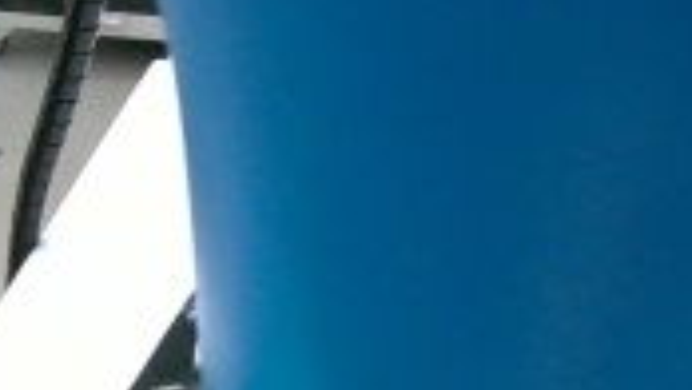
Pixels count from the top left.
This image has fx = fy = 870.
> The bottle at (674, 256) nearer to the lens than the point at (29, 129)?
yes
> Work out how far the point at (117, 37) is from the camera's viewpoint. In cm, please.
217.1 cm
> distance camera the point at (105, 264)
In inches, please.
13.8 in
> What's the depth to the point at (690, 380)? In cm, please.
4.6 cm
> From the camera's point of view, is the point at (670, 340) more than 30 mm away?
yes
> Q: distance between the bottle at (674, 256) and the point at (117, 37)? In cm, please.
223.3 cm
